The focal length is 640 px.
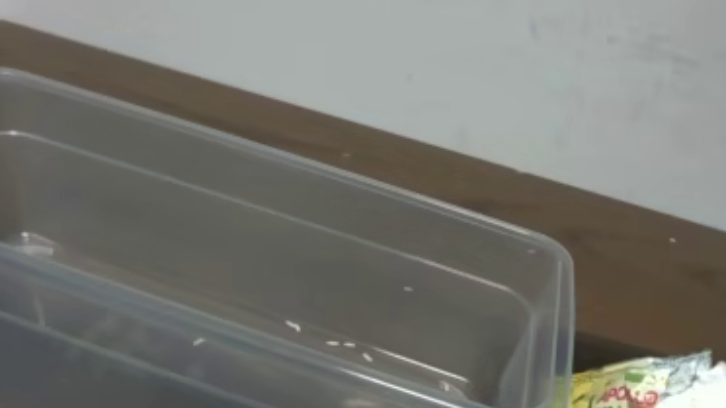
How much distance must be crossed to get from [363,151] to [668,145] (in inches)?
10.92

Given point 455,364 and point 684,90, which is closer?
point 455,364

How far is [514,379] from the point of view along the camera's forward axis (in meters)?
0.280

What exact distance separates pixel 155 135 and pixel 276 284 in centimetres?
9.9

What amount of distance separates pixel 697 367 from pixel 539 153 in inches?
12.51

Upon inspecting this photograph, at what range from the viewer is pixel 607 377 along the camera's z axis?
293mm

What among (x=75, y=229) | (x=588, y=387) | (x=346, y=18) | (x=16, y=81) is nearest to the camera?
(x=588, y=387)

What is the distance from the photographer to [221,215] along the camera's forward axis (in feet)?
1.133

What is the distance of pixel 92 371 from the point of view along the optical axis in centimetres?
24.9

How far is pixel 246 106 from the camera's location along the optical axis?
2.032ft

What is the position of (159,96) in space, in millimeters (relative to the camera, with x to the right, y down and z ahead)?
(-184, -97, 605)

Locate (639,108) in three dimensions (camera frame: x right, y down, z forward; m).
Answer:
(0.248, -0.086, 0.552)

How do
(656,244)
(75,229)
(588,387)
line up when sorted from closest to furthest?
(588,387) → (75,229) → (656,244)

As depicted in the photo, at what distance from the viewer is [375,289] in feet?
1.101

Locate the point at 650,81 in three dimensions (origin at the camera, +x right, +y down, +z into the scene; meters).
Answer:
(0.253, -0.108, 0.539)

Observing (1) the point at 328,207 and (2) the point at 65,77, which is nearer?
(1) the point at 328,207

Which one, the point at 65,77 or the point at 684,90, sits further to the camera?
the point at 65,77

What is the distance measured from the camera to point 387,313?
13.38 inches

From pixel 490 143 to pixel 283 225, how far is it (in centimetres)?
32.2

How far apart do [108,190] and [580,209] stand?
386 mm

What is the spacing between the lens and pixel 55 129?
0.357 m

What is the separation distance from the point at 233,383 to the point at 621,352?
26.7 centimetres

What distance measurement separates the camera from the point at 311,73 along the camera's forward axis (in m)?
0.628
